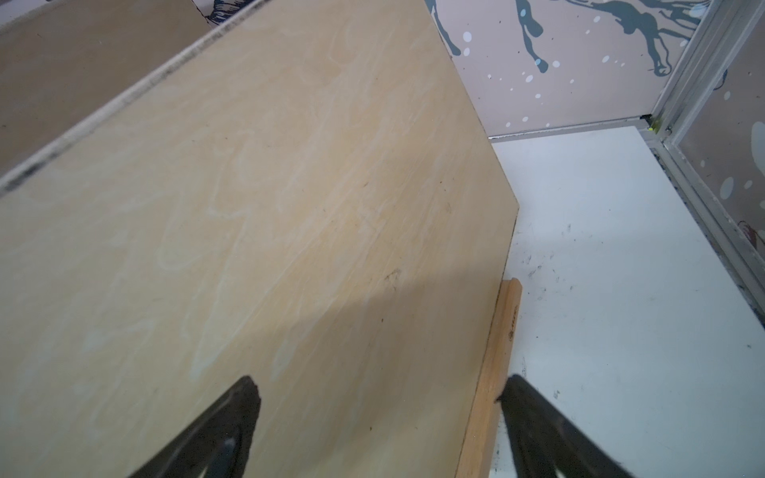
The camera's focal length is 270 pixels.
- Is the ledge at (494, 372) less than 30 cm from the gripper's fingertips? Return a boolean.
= True
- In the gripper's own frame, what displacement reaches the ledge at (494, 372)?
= 10.6 cm right, 13.2 cm down, 11.0 cm forward
